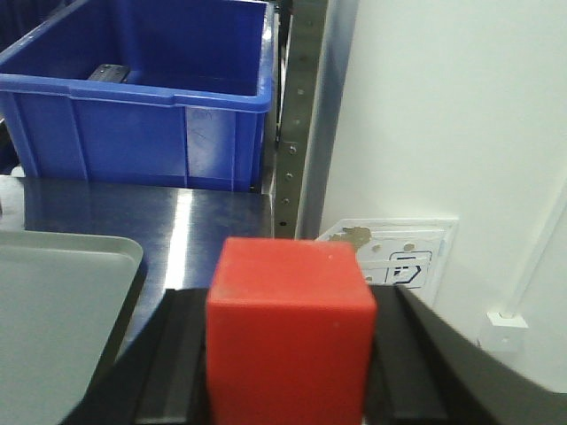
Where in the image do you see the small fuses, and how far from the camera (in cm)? not visible
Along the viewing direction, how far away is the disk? not visible
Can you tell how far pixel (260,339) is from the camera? 8.9 centimetres
